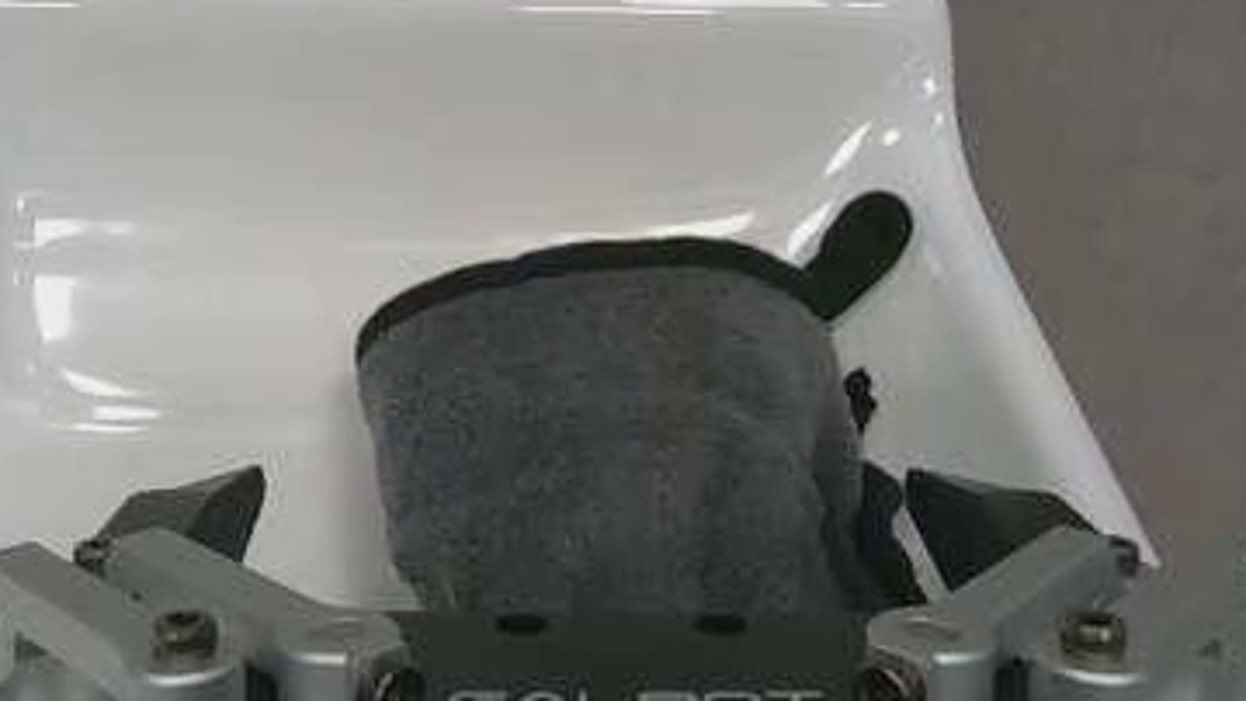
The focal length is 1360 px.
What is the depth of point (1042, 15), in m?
0.357
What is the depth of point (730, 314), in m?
0.244
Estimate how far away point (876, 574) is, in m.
0.221
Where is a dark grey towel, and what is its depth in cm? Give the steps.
Pixel: (612, 425)
Edges: (375, 440), (850, 420)
Size in the image = sqrt((850 - 375)**2 + (440 - 420)**2) = 475 px
True size ~ 8.4 cm
Distance = focal length * true size / size in the image = 1360 * 8.4 / 475 = 24.1 cm
